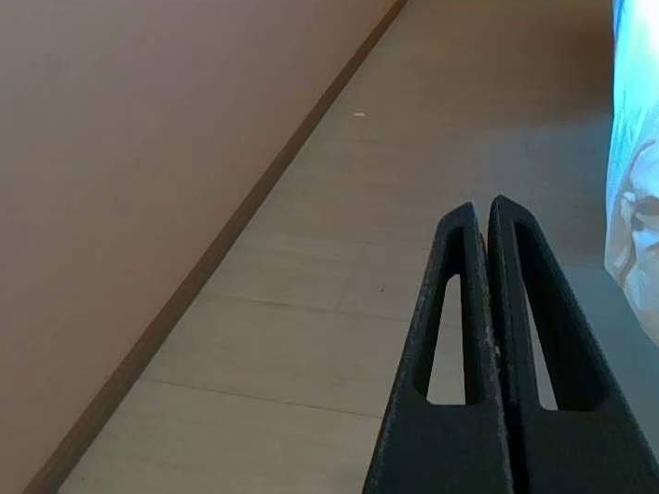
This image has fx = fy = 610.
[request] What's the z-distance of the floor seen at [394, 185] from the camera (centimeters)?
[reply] Looks like 138.8 cm.
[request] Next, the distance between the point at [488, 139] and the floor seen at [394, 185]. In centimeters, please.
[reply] I get 32.2 cm.
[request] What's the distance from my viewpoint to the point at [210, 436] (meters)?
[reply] About 0.918 m from the camera.
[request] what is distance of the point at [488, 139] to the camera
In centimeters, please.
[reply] That's 152.1 cm.
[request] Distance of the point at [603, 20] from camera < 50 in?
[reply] no
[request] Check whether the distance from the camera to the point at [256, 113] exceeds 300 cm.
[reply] no
